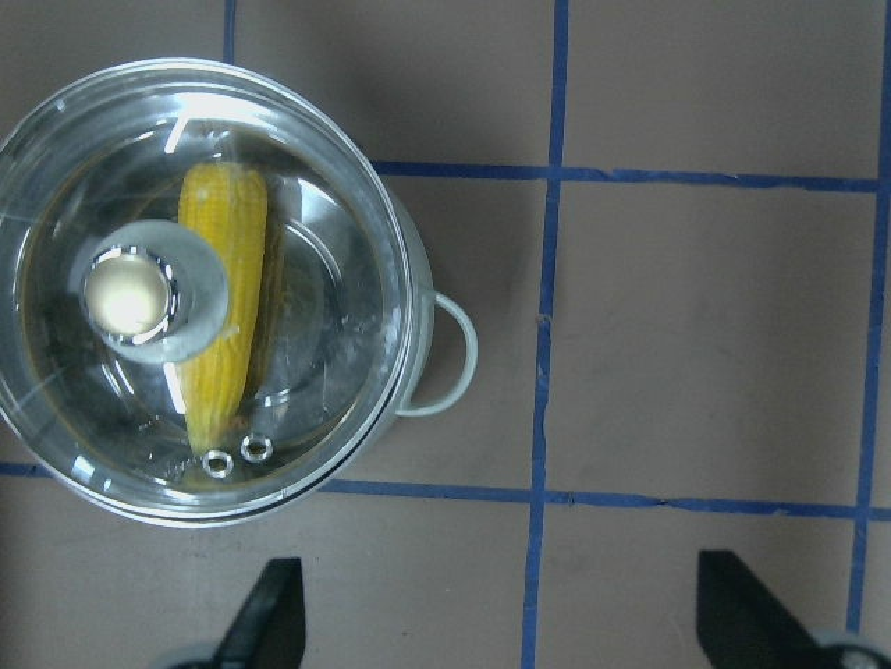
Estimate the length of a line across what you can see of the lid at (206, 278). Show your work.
True span ≈ 25.9 cm
Opposite edges: (206, 62), (206, 521)
Span in pixels = 521 − 62 = 459 px
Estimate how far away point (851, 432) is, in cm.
47.4
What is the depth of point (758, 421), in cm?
47.6
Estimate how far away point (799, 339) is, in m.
0.475
